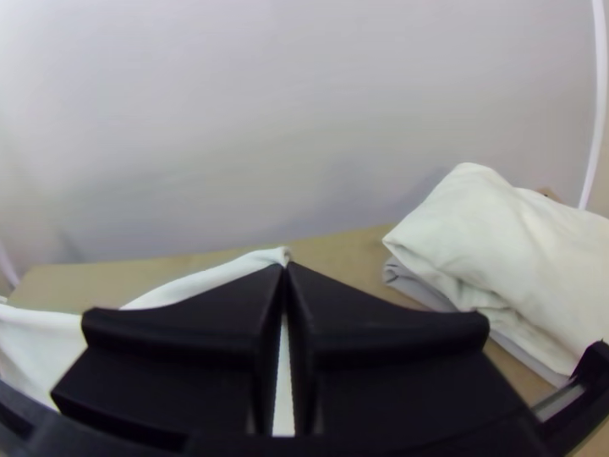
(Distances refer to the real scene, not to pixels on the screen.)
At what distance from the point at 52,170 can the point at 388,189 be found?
71.5 cm

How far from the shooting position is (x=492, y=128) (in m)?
0.398

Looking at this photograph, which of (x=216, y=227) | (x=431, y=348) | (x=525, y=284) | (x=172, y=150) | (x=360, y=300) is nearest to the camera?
(x=431, y=348)

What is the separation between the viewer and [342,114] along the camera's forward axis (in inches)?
15.83

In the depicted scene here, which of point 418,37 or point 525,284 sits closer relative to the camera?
point 525,284

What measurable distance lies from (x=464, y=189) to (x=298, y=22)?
300 millimetres

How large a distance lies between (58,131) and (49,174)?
0.136 metres

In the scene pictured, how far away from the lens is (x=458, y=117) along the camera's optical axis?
0.392m

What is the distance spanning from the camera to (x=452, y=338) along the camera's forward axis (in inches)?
1.60

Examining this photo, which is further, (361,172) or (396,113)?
(361,172)

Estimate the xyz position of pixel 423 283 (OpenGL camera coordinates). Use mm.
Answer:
(124, -59, -283)

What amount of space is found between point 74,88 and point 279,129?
0.397 meters

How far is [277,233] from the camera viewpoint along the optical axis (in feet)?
1.740

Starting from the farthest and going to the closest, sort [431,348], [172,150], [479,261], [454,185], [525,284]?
[172,150]
[454,185]
[479,261]
[525,284]
[431,348]

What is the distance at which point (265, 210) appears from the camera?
19.86 inches

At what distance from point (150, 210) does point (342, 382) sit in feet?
1.875

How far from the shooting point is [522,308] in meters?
0.178

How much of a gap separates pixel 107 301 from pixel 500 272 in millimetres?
533

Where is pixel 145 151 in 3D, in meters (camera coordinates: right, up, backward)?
(-0.278, 0.131, -0.443)

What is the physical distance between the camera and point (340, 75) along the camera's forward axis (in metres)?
0.366

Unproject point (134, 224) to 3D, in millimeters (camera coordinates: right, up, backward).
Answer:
(-359, 0, -541)

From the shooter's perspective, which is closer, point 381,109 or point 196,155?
point 381,109

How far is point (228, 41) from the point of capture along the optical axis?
334 millimetres
